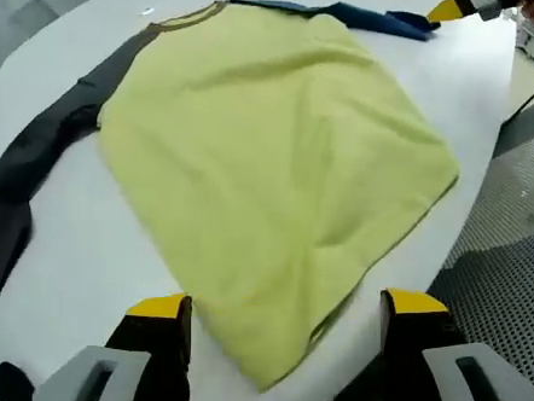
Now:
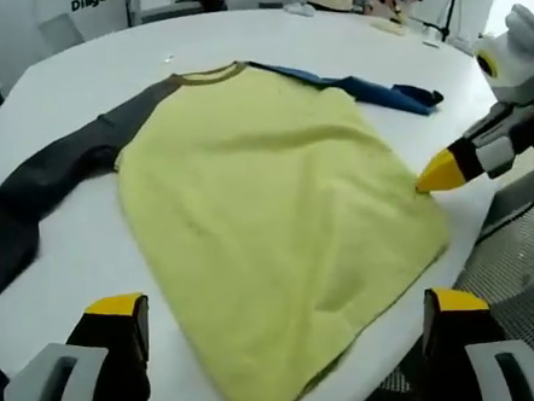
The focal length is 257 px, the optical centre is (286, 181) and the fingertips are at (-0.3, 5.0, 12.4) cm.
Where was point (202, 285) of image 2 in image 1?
[198, 235]
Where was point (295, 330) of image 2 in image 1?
[300, 274]
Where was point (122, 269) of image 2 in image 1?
[117, 232]
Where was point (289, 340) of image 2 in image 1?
[294, 286]
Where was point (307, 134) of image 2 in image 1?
[298, 60]
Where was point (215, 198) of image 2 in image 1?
[205, 138]
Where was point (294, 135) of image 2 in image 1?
[284, 63]
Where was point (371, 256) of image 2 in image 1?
[376, 185]
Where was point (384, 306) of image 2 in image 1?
[391, 243]
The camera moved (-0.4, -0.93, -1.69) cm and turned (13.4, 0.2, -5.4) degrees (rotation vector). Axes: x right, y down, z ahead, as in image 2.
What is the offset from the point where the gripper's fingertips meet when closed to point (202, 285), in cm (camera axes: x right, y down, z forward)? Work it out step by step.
Match in image 1: (198, 235)
Lens distortion: too large to triangulate
Depth ≈ 15.6 cm
Right of the camera ≈ -5.6 cm
Down from the camera ≈ 7.0 cm
From the fingertips = (right, down, depth) - fingertips = (-5.6, 7.0, 15.6) - (-0.3, 5.0, 12.4) = (-5.3, 2.0, 3.2) cm
Is that point where the fingertips would close? no
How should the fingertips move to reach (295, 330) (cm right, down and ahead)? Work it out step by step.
Match in image 1: (300, 274)
Lens distortion: too large to triangulate
Depth ≈ 14.2 cm
Right of the camera ≈ 0.6 cm
Down from the camera ≈ 9.3 cm
From the fingertips = (right, down, depth) - fingertips = (0.6, 9.3, 14.2) - (-0.3, 5.0, 12.4) = (0.9, 4.3, 1.8) cm
Is that point where the fingertips would close? no
